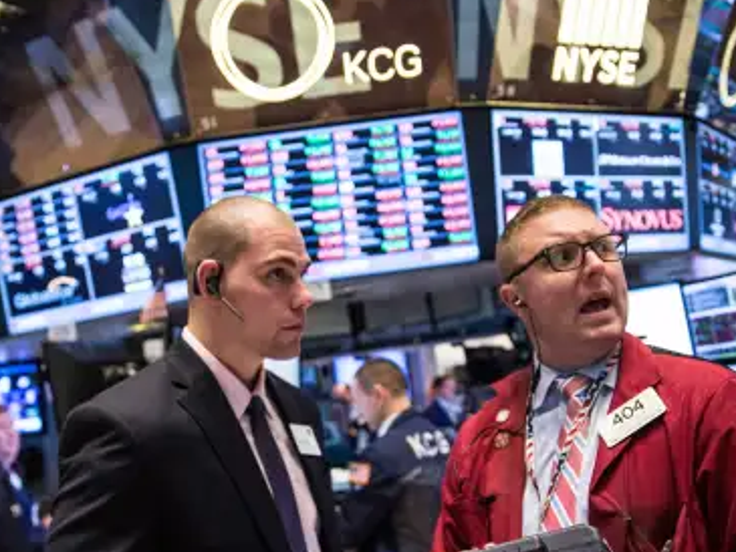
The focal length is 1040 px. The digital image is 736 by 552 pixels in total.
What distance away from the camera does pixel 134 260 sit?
536 cm

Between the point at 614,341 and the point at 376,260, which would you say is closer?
the point at 614,341

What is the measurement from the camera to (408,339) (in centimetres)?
647

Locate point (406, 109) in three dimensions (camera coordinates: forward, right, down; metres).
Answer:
(5.17, 0.19, -0.82)

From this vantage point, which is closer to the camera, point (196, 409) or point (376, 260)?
point (196, 409)

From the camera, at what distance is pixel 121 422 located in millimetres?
1792

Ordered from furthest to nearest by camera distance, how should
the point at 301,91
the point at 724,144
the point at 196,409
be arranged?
1. the point at 724,144
2. the point at 301,91
3. the point at 196,409

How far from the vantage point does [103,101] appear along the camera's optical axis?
5.28m

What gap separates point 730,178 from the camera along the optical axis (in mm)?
6321

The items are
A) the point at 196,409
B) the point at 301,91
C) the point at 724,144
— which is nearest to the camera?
the point at 196,409

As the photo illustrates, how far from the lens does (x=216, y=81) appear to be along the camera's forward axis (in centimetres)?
506

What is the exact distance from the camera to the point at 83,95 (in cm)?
533

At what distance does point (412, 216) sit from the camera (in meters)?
5.21

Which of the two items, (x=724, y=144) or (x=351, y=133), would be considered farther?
(x=724, y=144)

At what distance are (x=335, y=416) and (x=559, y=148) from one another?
2.54 metres

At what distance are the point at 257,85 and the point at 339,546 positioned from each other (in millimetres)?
3343

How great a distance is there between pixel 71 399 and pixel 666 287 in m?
2.47

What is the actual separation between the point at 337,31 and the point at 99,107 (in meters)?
1.27

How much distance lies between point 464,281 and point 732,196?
1804mm

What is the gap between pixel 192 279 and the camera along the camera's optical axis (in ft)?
6.84

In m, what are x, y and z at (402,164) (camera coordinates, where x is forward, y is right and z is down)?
(5.20, 0.17, -0.56)

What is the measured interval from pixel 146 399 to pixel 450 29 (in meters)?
3.61

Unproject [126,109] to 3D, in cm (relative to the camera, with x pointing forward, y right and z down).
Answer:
(521, -119, -82)
